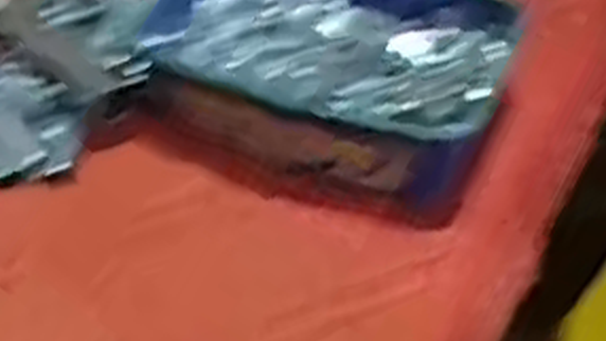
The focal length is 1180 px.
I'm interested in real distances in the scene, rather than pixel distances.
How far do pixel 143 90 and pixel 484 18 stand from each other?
0.21m

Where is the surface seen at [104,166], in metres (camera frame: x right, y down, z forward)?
(-0.114, -0.002, 0.677)

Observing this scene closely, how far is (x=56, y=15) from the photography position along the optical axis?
30.49 inches

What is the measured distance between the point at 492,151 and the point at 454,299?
12.1 cm

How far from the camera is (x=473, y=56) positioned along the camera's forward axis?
71.3 centimetres

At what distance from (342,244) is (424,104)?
94 millimetres

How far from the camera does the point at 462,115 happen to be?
26.28 inches

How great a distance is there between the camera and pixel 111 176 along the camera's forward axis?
2.212 ft

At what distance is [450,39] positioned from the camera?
0.73 m

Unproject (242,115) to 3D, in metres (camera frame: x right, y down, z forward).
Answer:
(-0.033, -0.030, 0.652)

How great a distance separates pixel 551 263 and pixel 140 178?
808mm

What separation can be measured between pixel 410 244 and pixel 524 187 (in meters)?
0.14

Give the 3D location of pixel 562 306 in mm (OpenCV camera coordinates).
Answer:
(314, 165, 1441)

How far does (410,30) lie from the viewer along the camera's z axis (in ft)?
2.45

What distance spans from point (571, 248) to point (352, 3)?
693mm

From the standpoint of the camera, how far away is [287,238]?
25.56 inches

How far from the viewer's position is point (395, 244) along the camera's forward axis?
63.8 centimetres

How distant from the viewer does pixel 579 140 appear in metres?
0.73
